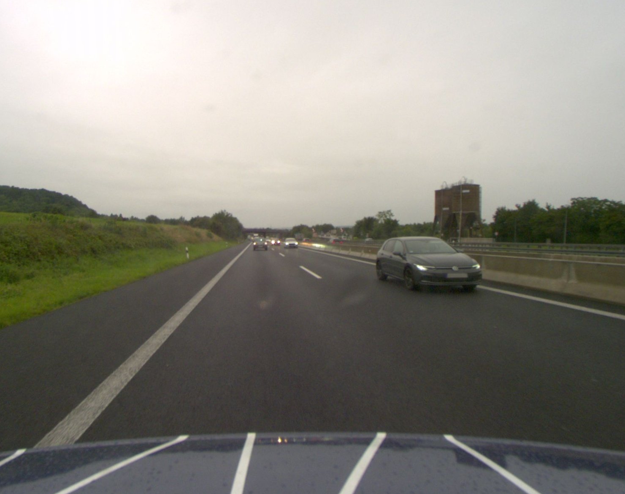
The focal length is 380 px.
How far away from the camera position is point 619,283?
895 cm

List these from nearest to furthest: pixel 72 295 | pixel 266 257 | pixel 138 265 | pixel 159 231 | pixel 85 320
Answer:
pixel 85 320 < pixel 72 295 < pixel 138 265 < pixel 266 257 < pixel 159 231

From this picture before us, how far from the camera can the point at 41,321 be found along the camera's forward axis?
779 centimetres

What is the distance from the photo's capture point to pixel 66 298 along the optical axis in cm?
1021

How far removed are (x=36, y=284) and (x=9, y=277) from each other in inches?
42.6

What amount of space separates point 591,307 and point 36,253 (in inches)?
734

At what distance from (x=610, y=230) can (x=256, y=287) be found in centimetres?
8333

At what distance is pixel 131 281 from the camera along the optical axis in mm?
14567

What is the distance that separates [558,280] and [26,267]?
17.7 m

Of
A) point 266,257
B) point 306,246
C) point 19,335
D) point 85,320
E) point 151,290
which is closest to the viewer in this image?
point 19,335

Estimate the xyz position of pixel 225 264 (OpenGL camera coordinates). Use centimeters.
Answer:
(-556, -111, -2321)

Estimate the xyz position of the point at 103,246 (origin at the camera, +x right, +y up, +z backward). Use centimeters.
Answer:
(-1307, 3, -2194)

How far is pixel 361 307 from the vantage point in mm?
9179

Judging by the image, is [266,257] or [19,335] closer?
[19,335]

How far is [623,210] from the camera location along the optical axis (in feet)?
249

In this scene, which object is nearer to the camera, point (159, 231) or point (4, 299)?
point (4, 299)

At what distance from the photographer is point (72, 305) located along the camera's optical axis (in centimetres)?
971

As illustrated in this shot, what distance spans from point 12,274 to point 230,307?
8683 millimetres

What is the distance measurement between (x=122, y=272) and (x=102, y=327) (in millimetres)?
13414

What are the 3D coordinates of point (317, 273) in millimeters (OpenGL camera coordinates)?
(43, -1159, -17105)

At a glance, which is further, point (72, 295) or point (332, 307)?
point (72, 295)

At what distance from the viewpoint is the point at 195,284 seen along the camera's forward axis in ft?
44.4

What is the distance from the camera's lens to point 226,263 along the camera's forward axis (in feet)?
79.6
